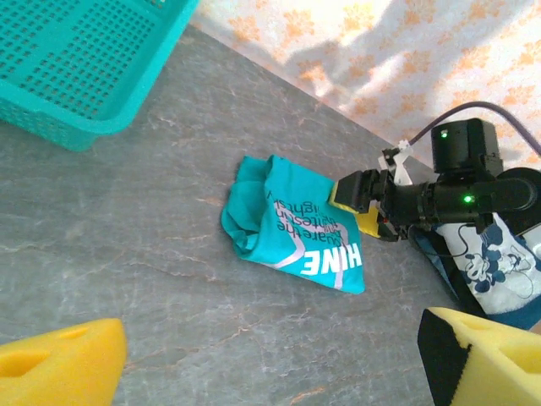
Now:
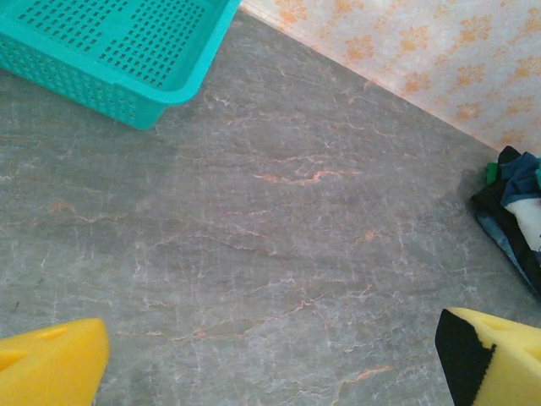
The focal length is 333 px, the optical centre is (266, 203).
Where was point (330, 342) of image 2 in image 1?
[265, 368]
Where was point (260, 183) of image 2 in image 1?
[203, 206]
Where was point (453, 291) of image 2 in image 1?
[389, 310]
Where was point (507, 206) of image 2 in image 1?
[437, 230]
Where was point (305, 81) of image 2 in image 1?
[255, 102]
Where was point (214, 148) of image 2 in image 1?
[155, 170]
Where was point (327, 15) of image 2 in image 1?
[279, 38]
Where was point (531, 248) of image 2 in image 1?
[458, 267]
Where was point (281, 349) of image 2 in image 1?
[215, 378]
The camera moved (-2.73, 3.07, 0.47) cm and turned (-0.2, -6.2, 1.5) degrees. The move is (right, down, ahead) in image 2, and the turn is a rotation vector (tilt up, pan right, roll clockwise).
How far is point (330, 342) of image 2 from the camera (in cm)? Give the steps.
In image 1: (265, 368)
Lens distortion: small
With the camera's turn undone = (265, 368) rotated by (0.2, 6.2, -1.5) degrees = (305, 367)
Parallax in x = 305 - 330 = -25 px
Pixels from centre = 305 - 266 = 39 px
Depth = (focal length * move right - pixels from centre * move ahead) / parallax = (333 * (-2.73) - 39 * 0.47) / (-25) = (-909.09 - 18.33) / (-25) = -927.42 / (-25) = 37.1 cm
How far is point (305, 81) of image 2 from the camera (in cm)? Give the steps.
In image 1: (255, 102)
Lens distortion: small
With the camera's turn undone = (255, 102) rotated by (0.2, 6.2, -1.5) degrees = (288, 100)
Parallax in y = 100 - 81 = 19 px
Pixels from centre = 100 - 203 = -103 px
Depth = (focal length * move down - pixels from centre * move ahead) / parallax = (333 * 3.07 - (-103) * 0.47) / 19 = (1022.31 - (-48.41)) / 19 = 1070.72 / 19 = 56.4 cm
